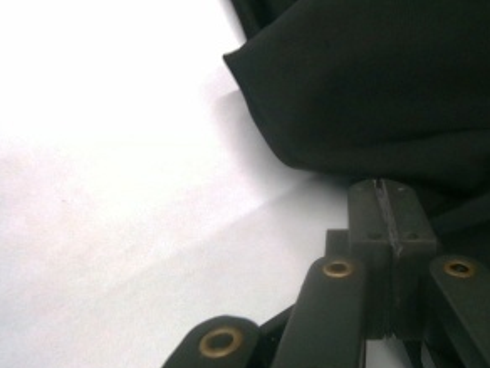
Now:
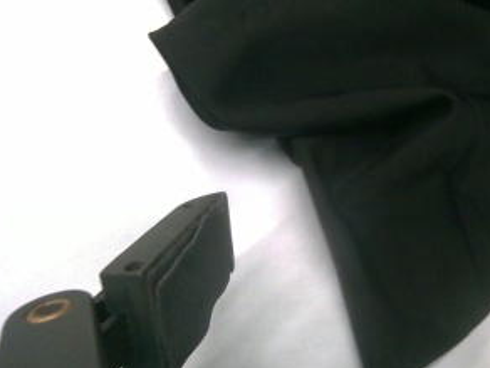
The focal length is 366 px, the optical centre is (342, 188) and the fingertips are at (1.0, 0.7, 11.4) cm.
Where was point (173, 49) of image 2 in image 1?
[250, 76]
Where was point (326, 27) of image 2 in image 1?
[411, 60]
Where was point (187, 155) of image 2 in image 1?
[251, 188]
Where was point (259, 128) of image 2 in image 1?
[336, 169]
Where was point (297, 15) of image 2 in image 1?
[383, 46]
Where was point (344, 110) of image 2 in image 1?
[425, 153]
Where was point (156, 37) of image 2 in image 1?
[232, 60]
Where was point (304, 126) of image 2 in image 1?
[385, 170]
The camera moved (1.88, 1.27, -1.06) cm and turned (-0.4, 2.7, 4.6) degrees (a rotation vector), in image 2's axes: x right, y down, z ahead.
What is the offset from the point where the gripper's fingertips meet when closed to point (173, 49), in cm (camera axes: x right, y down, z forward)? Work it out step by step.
Same point in image 1: (250, 76)
Lens distortion: small
Corrected for the turn = (250, 76) rotated by (0.4, -2.7, -4.6) degrees = (222, 80)
Disparity in x = 222 − 173 = 49 px
Pixels from centre = 222 − 342 = -120 px
Depth = (focal length × move right − pixels from centre × move ahead) ÷ disparity = (366 × 1.88 − (-120) × (-1.06)) ÷ 49 = (688.08 − 127.2) ÷ 49 = 560.88 ÷ 49 = 11.4 cm
Right of the camera = (x − centre x) × depth ÷ focal length = (173 − 342) × 11.4 ÷ 366 = -5.3 cm
Down from the camera = (y − centre y) × depth ÷ focal length = (49 − 188) × 11.4 ÷ 366 = -4.3 cm
Offset = (right, down, depth) − fingertips = (-5.3, -4.3, 11.4) − (1.0, 0.7, 11.4) = (-6.3, -5.0, 0.0) cm
Between the fingers? no
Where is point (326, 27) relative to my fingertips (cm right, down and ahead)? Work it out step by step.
Same point in image 1: (411, 60)
Lens distortion: small
Corrected for the turn = (411, 60) rotated by (0.4, -2.7, -4.6) degrees = (383, 54)
Disparity in x = 383 − 326 = 57 px
Pixels from centre = 383 − 342 = 41 px
Depth = (focal length × move right − pixels from centre × move ahead) ÷ disparity = (366 × 1.88 − 41 × (-1.06)) ÷ 57 = (688.08 − (-43.46)) ÷ 57 = 731.54 ÷ 57 = 12.8 cm
Right of the camera = (x − centre x) × depth ÷ focal length = (326 − 342) × 12.8 ÷ 366 = -0.6 cm
Down from the camera = (y − centre y) × depth ÷ focal length = (27 − 188) × 12.8 ÷ 366 = -5.6 cm
Offset = (right, down, depth) − fingertips = (-0.6, -5.6, 12.8) − (1.0, 0.7, 11.4) = (-1.6, -6.3, 1.4) cm
Between the fingers? no
